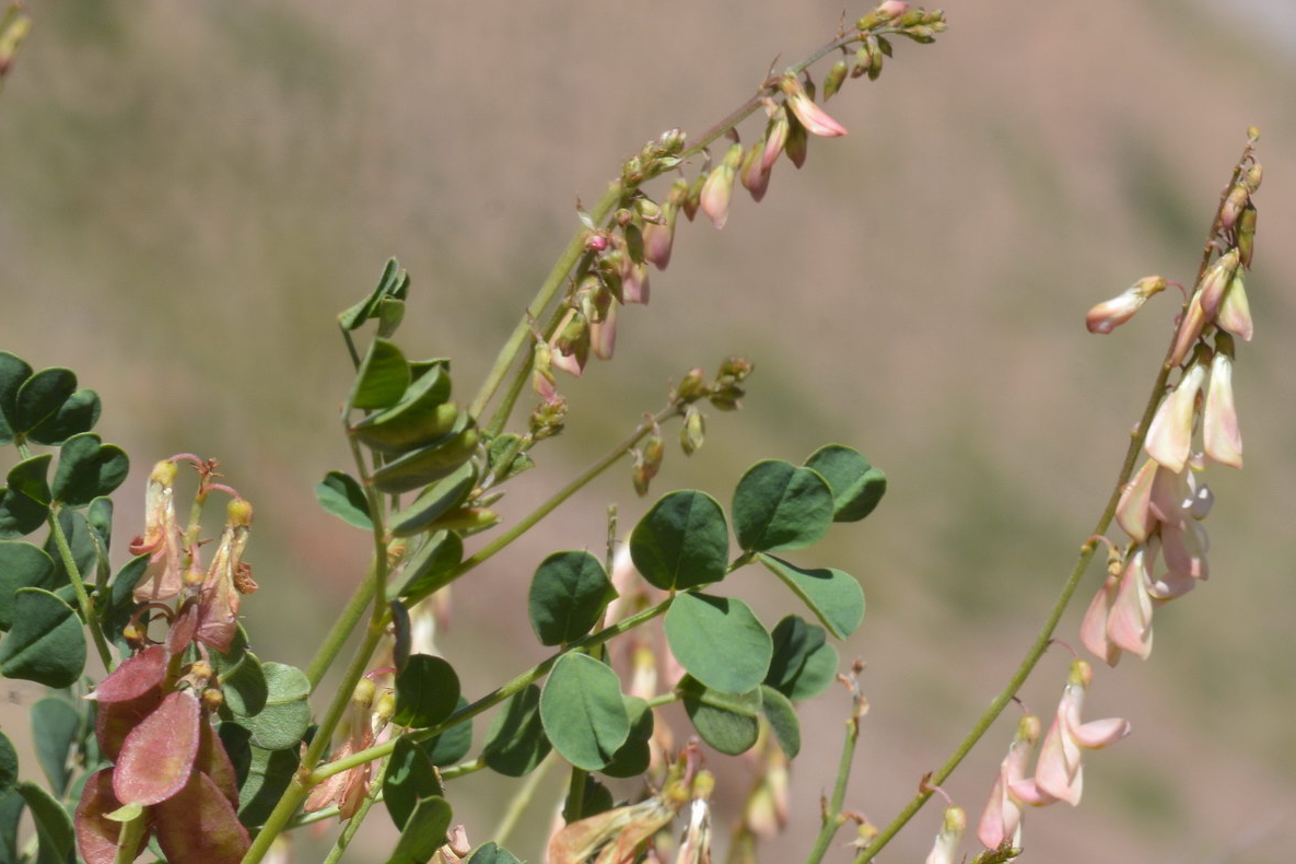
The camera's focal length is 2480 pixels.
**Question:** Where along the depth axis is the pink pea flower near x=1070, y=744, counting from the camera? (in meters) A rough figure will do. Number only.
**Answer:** 0.32

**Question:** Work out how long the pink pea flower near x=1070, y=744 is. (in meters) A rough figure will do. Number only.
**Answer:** 0.02

